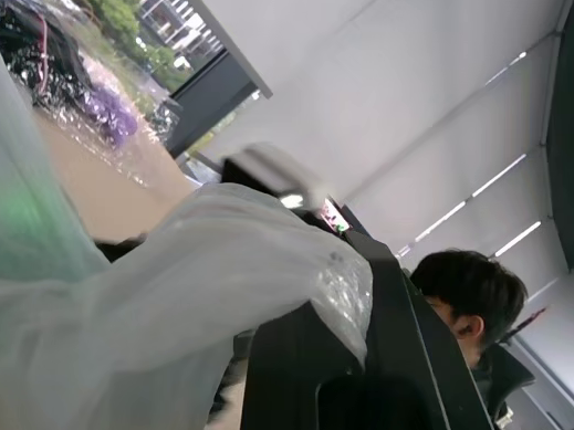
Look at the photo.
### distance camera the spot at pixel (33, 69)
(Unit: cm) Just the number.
44.7

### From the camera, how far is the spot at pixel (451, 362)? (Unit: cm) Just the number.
6.2

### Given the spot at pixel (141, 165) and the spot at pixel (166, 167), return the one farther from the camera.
spot at pixel (166, 167)

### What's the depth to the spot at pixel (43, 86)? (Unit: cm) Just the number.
45.7

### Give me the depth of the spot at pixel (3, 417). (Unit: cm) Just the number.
11.4

